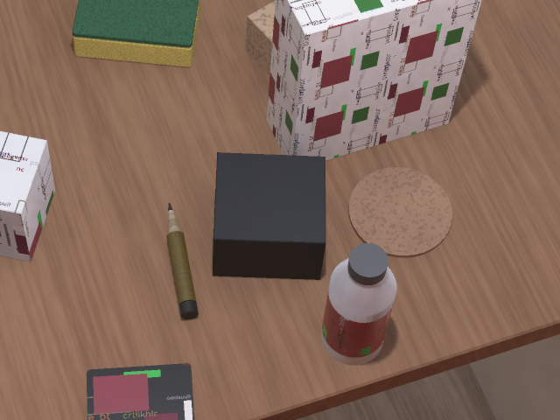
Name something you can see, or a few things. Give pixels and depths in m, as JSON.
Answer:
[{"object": "bottle", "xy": [359, 305], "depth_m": 1.050}, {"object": "box", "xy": [269, 216], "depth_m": 1.129}]

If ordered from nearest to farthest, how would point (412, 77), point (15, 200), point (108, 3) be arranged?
1. point (15, 200)
2. point (412, 77)
3. point (108, 3)

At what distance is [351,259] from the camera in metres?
1.034

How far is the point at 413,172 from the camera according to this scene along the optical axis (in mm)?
1232

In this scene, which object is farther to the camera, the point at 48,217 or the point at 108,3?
the point at 108,3

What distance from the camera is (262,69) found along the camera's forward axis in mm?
1290

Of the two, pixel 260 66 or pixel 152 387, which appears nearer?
pixel 152 387

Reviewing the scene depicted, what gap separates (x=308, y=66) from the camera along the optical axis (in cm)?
110.1

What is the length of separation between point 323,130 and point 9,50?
32.0cm

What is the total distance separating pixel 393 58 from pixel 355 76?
0.035m

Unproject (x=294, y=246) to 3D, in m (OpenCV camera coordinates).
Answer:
(0.012, 0.030, 1.123)

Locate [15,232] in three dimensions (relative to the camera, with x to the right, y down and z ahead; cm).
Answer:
(-22.0, 1.9, 112.8)

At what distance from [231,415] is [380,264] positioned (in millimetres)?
184

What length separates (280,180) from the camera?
3.768ft

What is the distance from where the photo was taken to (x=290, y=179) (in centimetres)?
115.0

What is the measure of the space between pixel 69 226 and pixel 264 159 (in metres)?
0.183

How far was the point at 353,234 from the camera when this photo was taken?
3.934 feet

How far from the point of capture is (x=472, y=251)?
3.924 feet
